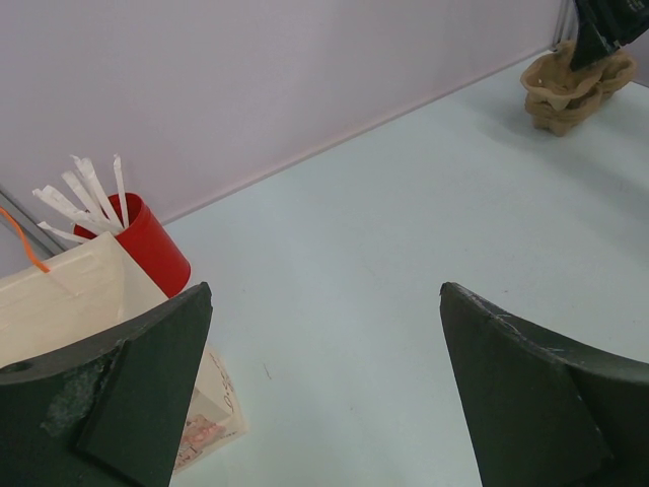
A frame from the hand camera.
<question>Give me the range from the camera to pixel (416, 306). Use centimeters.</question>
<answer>54.1 centimeters.</answer>
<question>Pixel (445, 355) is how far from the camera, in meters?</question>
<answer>0.488 meters.</answer>
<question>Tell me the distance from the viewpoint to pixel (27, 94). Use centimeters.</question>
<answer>56.8 centimeters.</answer>
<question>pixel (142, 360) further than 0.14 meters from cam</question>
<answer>No.</answer>
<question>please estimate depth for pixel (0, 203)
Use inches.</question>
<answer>24.7 inches.</answer>
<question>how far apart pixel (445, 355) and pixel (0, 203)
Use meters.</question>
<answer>0.712 meters.</answer>
